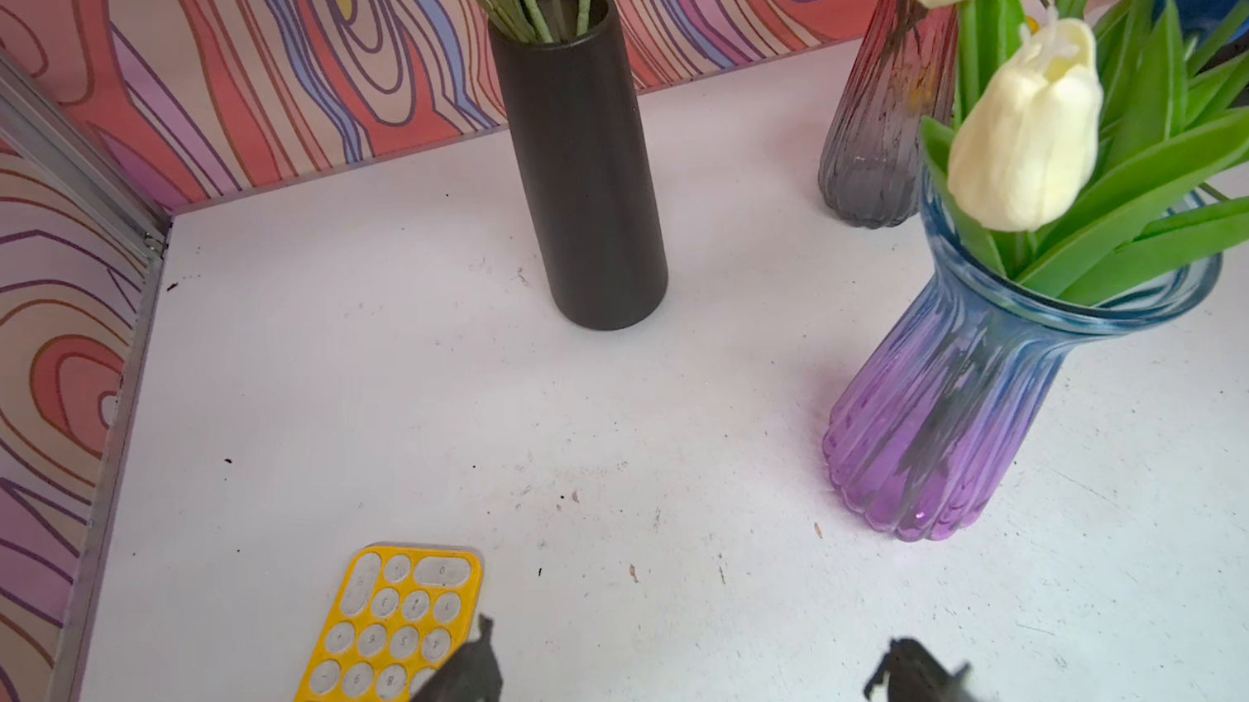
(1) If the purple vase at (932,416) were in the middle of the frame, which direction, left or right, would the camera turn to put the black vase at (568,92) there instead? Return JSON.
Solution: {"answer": "left"}
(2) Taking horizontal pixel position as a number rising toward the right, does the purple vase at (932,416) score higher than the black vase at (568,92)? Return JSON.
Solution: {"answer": "yes"}
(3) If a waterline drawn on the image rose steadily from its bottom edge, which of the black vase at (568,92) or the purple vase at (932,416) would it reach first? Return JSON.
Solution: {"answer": "the purple vase"}
